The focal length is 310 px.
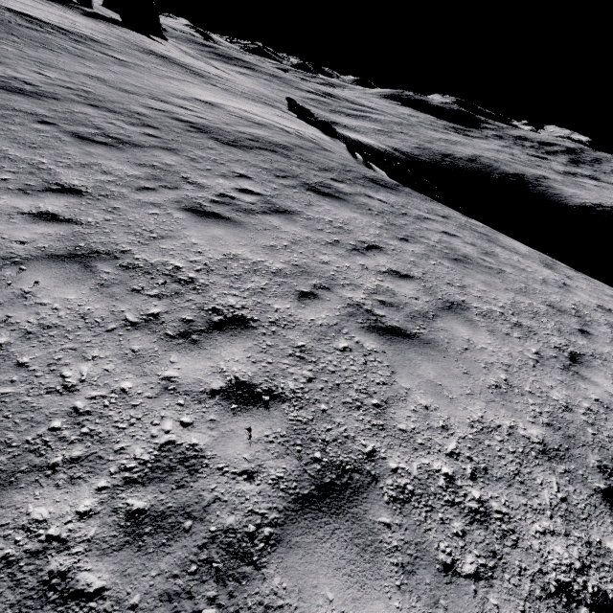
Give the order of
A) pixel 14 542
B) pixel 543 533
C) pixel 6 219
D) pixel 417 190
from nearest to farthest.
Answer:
1. pixel 14 542
2. pixel 543 533
3. pixel 6 219
4. pixel 417 190

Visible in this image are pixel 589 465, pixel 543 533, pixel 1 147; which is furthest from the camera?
pixel 1 147

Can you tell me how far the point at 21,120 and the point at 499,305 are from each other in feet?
37.8

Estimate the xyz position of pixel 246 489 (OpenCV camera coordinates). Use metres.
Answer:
(-0.46, 1.42, 2.38)

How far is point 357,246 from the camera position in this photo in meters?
6.57

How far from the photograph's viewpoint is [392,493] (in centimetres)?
264

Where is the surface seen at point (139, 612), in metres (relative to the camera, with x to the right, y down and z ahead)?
(-0.95, 1.75, 1.75)

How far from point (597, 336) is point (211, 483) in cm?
768

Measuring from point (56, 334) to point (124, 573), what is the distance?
2.23 metres

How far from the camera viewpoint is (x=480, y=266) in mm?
7570

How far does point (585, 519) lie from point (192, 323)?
446 cm

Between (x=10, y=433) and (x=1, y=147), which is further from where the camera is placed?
(x=1, y=147)

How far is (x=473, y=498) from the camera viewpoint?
2.80 meters

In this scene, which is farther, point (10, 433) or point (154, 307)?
point (154, 307)

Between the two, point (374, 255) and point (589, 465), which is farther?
point (374, 255)

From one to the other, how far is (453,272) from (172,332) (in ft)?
19.6

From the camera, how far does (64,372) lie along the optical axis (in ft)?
8.98

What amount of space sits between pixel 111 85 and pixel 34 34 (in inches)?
335

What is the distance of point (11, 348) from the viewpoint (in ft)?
9.14

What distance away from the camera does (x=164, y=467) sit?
2.35m

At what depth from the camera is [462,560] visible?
2379 mm

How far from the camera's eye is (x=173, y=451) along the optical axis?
2.46m

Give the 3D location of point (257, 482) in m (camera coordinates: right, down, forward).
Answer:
(-0.39, 1.40, 2.44)
